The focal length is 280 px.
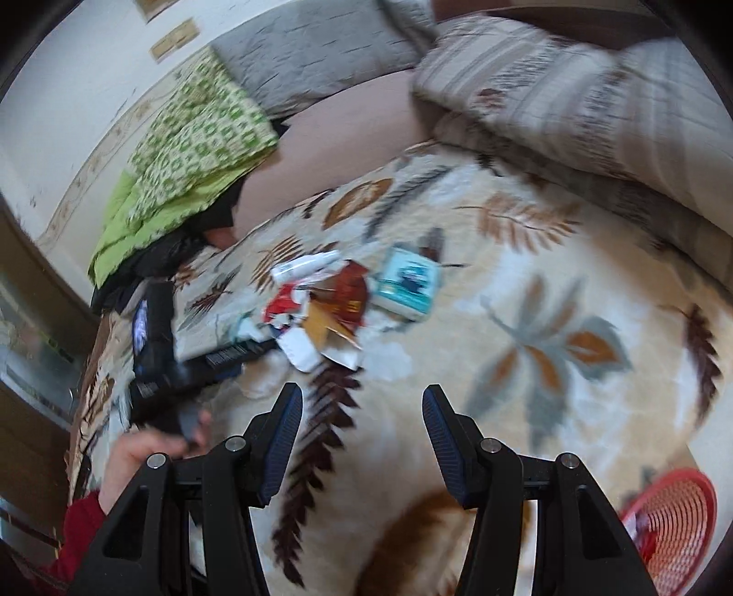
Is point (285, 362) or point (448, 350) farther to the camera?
point (285, 362)

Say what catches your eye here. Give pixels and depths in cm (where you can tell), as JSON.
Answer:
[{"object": "teal packet", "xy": [408, 279], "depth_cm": 27.2}, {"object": "grey cushion", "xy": [311, 50]}, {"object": "blanket", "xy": [527, 389], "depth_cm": 18.2}, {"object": "red basket", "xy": [673, 518]}, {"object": "green patterned cloth", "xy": [183, 151], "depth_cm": 50.0}]

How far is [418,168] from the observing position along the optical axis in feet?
1.604

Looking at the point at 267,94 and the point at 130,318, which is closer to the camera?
the point at 267,94

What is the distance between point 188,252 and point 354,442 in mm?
641

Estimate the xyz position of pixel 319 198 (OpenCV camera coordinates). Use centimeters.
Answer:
(-9.3, -26.2, 57.9)

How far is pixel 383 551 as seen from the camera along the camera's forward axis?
0.149 m

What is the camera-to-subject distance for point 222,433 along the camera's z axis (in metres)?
0.265

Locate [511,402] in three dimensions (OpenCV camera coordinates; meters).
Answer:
(0.113, 0.064, 0.183)

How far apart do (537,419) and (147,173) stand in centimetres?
99.7

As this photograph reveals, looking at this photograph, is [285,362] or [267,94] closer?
[285,362]

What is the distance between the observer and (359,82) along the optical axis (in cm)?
56.0

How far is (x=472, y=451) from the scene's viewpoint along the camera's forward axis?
0.073m

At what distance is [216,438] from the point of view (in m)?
0.263

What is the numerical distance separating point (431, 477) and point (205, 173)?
2.311ft

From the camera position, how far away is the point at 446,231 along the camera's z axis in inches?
13.25

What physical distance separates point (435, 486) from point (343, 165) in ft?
2.094

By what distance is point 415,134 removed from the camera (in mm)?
560
